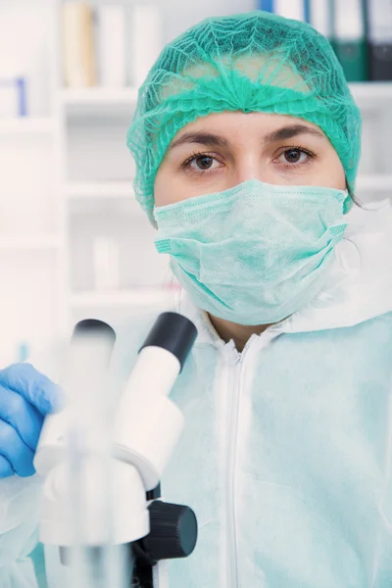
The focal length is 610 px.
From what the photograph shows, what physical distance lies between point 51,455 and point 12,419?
0.75 feet

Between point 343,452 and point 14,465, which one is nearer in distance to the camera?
point 14,465

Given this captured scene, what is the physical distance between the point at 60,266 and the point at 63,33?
83 centimetres

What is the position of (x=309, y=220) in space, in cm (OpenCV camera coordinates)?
(16, -10, 85)

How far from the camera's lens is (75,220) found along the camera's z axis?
247 centimetres

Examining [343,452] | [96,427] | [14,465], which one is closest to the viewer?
[96,427]

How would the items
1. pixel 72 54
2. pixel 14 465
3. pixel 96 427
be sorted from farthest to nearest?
pixel 72 54 → pixel 14 465 → pixel 96 427

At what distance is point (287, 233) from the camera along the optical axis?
0.82m

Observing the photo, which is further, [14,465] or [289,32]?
[289,32]

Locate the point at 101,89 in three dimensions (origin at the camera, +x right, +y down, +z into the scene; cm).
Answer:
(-34, -73, 218)

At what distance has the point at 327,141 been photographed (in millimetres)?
892

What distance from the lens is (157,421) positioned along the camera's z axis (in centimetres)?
44

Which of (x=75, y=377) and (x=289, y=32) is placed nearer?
(x=75, y=377)

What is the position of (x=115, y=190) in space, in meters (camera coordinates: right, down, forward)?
(-0.29, -0.37, 2.18)

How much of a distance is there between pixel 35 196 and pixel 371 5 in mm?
1461

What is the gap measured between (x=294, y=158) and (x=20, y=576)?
2.26 feet

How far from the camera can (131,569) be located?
0.45m

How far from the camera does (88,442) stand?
342 millimetres

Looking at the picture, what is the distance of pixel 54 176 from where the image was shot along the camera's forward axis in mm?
2342

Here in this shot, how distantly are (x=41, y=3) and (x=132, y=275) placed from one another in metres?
1.18

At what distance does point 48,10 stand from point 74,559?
2.55 metres

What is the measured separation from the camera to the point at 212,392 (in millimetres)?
864

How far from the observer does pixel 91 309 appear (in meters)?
2.29
